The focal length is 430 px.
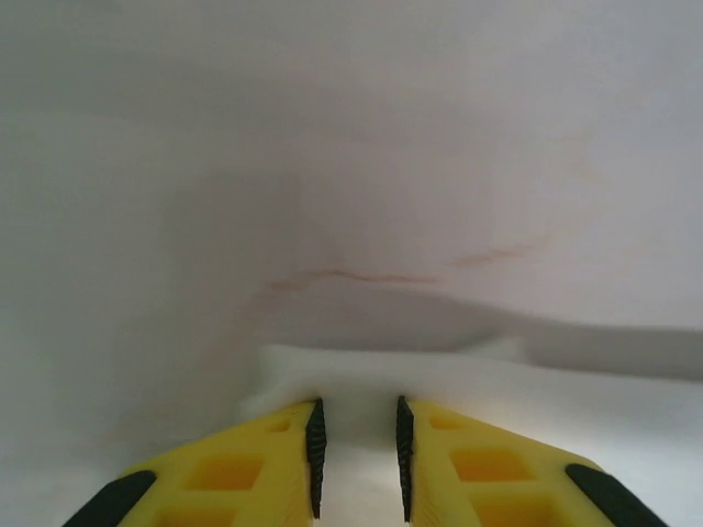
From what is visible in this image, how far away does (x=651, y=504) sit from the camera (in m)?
0.136

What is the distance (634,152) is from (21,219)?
0.151 metres

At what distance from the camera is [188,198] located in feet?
0.301

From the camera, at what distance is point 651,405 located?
0.131 metres

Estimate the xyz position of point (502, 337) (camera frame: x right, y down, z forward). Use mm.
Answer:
(40, 20, 115)

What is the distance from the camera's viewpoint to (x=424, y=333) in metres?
0.109

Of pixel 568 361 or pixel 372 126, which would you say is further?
pixel 568 361

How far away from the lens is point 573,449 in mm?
125

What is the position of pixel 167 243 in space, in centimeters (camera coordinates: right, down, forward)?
(-3.9, -0.4, 9.2)

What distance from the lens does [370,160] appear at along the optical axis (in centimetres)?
10.1

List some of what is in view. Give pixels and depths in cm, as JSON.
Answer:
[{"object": "white t-shirt", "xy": [461, 379], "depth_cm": 11.3}]

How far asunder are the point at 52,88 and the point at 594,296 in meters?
0.140

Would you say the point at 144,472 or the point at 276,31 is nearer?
the point at 144,472

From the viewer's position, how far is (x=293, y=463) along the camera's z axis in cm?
6.7

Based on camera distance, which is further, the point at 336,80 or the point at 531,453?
the point at 336,80

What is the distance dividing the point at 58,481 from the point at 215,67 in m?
0.094

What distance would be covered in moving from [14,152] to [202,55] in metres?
0.041

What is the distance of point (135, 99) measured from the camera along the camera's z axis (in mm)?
87
